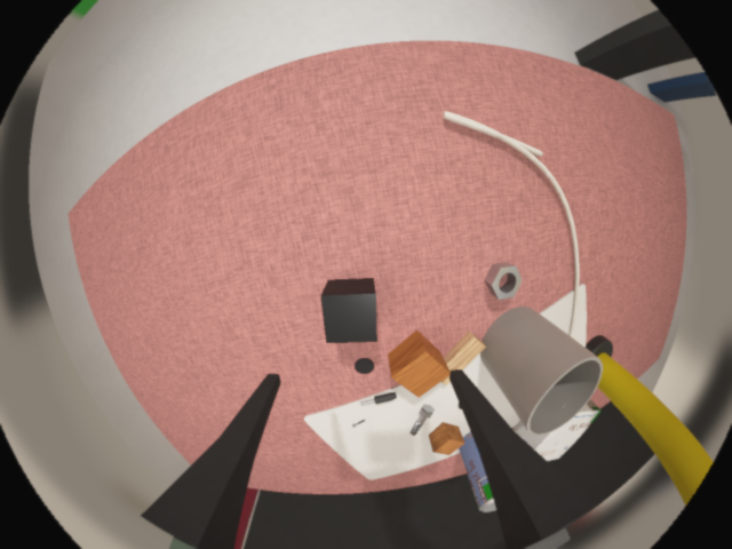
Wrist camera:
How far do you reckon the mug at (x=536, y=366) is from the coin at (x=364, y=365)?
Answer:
around 17.0 centimetres
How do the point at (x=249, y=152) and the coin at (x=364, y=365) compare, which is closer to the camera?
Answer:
the point at (x=249, y=152)
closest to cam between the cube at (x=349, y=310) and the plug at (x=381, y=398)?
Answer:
the cube
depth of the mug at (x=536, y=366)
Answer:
around 15.5 centimetres
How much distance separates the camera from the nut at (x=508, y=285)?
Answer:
around 22.1 centimetres
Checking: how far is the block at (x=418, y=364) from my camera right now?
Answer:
around 20.4 centimetres
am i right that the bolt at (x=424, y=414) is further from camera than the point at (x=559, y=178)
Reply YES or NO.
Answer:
YES
